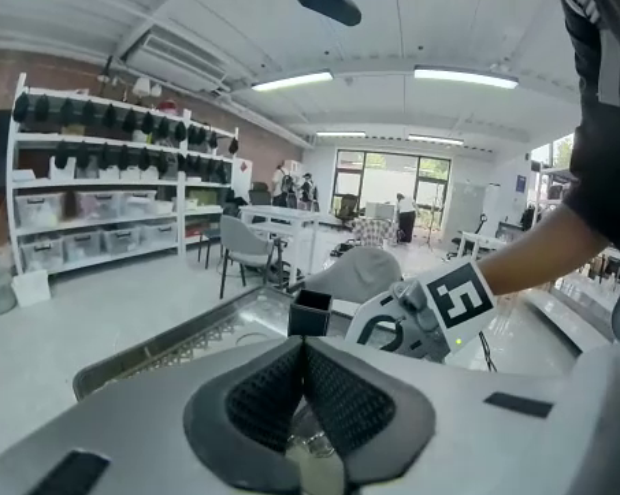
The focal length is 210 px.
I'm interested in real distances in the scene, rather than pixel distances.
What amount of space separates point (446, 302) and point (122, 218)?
109.85 inches

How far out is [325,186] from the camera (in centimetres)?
523.7

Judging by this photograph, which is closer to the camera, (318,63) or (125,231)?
(125,231)

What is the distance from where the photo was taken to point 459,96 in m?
2.379

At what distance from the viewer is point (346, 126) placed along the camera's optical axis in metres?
4.268

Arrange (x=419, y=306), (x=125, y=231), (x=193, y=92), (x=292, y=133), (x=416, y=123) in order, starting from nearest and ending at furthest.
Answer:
(x=419, y=306)
(x=125, y=231)
(x=193, y=92)
(x=416, y=123)
(x=292, y=133)

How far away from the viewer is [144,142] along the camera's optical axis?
187.5 centimetres

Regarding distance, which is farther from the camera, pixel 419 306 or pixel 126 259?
pixel 126 259

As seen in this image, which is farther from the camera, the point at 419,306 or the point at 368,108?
the point at 368,108

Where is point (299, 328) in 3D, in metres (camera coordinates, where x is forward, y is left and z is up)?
(0.458, 0.024, -0.187)

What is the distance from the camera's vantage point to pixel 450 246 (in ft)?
15.384

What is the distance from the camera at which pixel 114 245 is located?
5.884 feet

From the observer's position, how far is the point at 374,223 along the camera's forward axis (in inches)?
124.58

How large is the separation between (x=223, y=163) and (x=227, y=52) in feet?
5.516

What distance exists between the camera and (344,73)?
2.217m

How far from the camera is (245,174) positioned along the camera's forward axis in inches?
141.09

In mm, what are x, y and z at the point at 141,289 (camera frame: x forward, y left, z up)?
(1686, 1662, -437)

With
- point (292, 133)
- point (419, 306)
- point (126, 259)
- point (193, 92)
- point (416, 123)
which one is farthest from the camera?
point (292, 133)

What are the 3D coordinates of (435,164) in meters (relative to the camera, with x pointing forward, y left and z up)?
(4.445, -3.118, 2.002)

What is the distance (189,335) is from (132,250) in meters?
2.388

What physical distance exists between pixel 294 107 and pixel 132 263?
13.541ft

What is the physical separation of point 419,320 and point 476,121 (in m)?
4.816

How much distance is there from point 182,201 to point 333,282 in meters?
2.527
